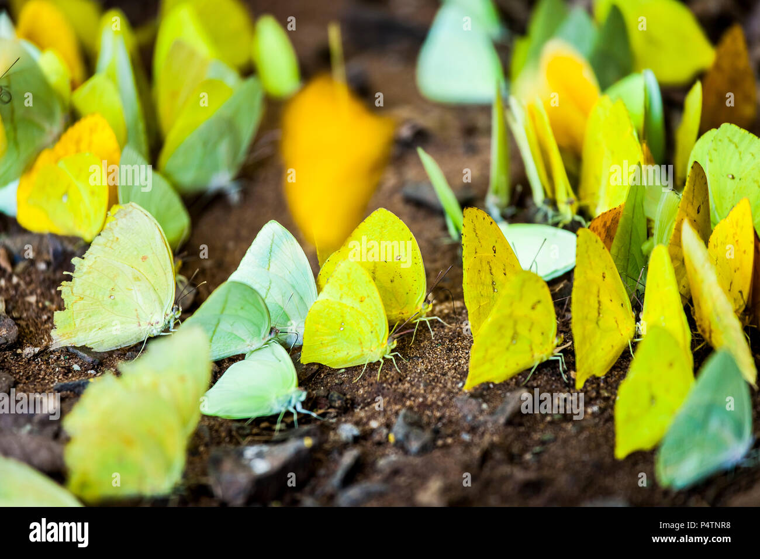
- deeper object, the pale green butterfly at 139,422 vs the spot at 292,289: spot at 292,289
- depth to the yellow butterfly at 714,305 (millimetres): 233
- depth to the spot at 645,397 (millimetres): 224
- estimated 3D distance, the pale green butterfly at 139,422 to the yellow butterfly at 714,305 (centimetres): 14
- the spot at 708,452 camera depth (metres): 0.22
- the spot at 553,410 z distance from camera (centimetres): 25
